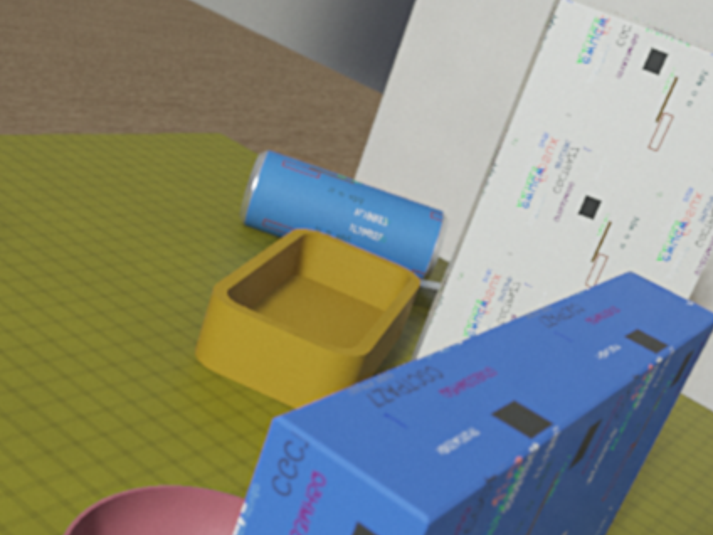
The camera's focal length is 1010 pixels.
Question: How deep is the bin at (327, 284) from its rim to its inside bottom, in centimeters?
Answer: 2.9

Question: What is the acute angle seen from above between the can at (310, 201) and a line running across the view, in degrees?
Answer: 4

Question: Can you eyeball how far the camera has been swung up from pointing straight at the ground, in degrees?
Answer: 70

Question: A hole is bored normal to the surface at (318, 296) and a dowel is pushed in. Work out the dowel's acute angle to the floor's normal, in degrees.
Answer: 0

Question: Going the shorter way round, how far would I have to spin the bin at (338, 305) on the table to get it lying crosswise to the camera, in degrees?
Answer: 73

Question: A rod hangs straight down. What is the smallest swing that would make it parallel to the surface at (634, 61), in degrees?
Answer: 0

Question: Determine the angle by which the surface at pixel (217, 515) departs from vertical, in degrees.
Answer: 12

